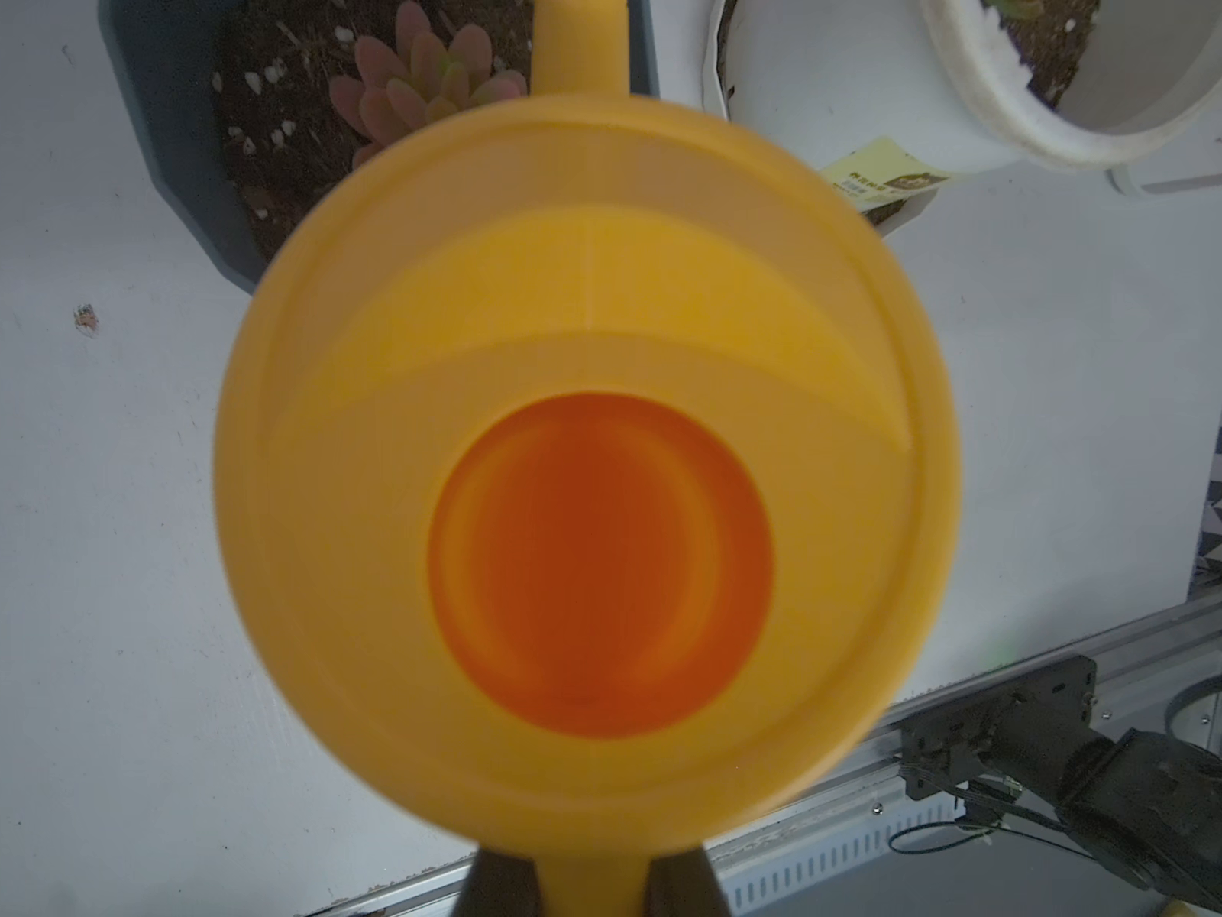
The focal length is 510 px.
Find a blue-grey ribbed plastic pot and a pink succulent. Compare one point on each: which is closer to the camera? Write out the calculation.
Blue-grey ribbed plastic pot: pixel (160, 36), depth ≈ 14.7 cm
Pink succulent: pixel (425, 81), depth ≈ 17.7 cm
Compare the depths: 14.7 < 17.7
Closer to the camera: blue-grey ribbed plastic pot
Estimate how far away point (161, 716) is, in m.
0.279
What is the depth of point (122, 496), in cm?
25.6
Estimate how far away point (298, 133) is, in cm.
17.4
